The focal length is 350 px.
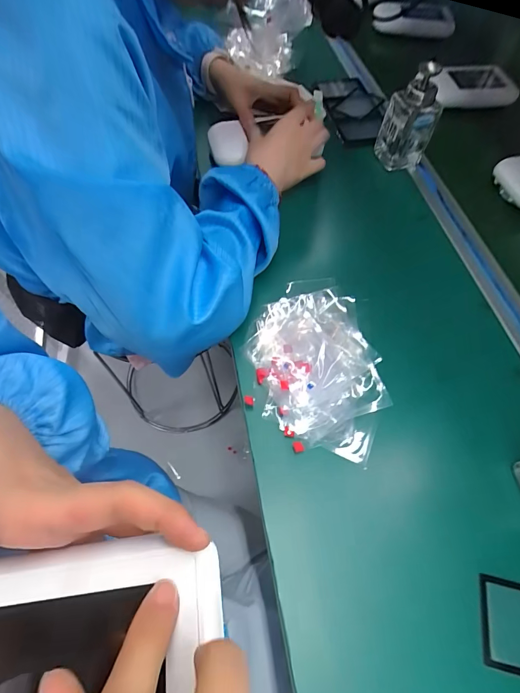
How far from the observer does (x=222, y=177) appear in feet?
1.267

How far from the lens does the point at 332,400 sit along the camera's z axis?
0.335m

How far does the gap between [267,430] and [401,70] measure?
0.990 metres

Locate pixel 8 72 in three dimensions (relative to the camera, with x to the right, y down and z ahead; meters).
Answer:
(-0.175, -0.190, 0.247)

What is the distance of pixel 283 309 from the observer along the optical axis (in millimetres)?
385

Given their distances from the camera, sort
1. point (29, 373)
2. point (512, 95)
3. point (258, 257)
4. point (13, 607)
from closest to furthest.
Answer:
point (13, 607), point (29, 373), point (258, 257), point (512, 95)

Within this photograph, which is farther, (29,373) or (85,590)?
(29,373)

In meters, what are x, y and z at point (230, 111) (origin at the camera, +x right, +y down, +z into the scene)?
(-0.052, -0.409, 0.621)

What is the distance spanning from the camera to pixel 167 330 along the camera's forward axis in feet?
1.022

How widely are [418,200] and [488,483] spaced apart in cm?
40.7

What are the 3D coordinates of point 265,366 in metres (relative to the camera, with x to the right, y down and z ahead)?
(0.005, 0.021, 0.362)

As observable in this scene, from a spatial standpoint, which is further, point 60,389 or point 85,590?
point 60,389

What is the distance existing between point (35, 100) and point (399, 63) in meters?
0.921

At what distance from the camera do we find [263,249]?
1.313ft

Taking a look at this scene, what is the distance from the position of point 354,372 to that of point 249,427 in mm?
114

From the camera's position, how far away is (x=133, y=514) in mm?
148

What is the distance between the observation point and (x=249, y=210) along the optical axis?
0.368 metres

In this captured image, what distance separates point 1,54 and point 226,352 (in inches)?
39.57

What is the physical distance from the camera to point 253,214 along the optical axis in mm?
369

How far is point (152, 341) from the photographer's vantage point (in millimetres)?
324

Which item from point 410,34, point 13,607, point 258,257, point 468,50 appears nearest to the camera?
point 13,607

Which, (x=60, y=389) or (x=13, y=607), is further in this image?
(x=60, y=389)

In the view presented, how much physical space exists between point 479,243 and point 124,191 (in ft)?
1.439
